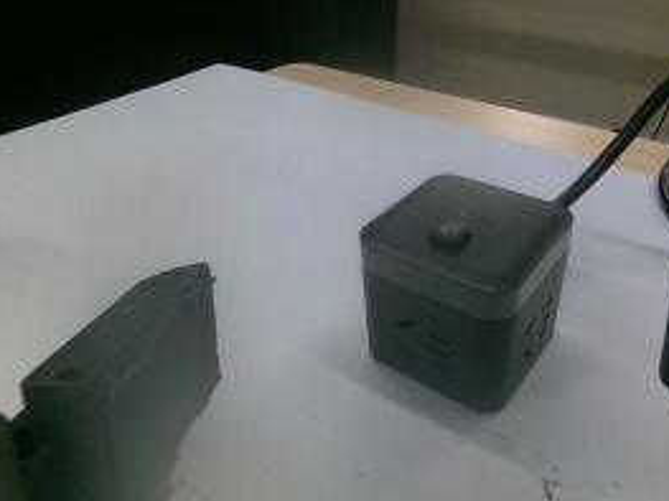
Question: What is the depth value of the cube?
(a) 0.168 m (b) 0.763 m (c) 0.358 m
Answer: (a) 0.168 m

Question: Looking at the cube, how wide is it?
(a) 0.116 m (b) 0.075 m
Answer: (b) 0.075 m

